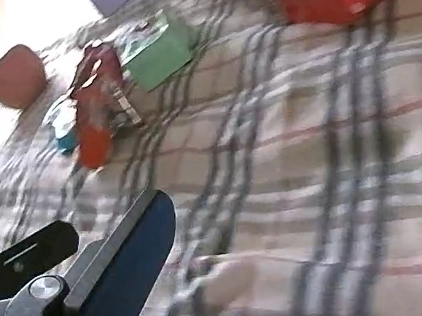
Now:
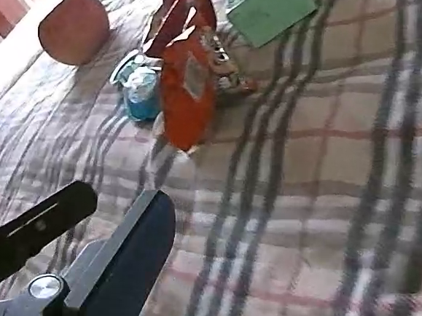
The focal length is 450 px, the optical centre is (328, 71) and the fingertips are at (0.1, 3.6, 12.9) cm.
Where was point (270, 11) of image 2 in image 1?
[156, 62]
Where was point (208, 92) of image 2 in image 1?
[106, 125]
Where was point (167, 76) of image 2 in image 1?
[80, 115]
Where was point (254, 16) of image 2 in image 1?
[143, 67]
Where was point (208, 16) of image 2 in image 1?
[113, 67]
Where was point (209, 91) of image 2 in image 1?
[108, 124]
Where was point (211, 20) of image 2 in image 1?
[116, 70]
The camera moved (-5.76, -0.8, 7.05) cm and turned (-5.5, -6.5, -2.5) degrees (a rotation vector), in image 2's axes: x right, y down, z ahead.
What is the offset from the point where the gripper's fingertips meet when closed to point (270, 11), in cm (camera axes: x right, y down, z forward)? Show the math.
In image 1: (156, 62)
Lens distortion: too large to triangulate
Depth ≈ 26.3 cm
Right of the camera = (x − centre x) × depth / focal length = (270 − 328) × 26.3 / 450 = -3.4 cm
Down from the camera = (y − centre y) × depth / focal length = (11 − 71) × 26.3 / 450 = -3.5 cm
Offset = (right, down, depth) − fingertips = (-3.4, -3.5, 26.3) − (0.1, 3.6, 12.9) = (-3.5, -7.1, 13.4) cm
Between the fingers? no
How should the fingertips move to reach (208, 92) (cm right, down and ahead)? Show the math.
In image 1: (106, 125)
Lens distortion: too large to triangulate
Depth ≈ 22.3 cm
Right of the camera ≈ -6.1 cm
Down from the camera ≈ 1.0 cm
Offset = (right, down, depth) − fingertips = (-6.1, 1.0, 22.3) − (0.1, 3.6, 12.9) = (-6.2, -2.6, 9.4) cm
Between the fingers? no
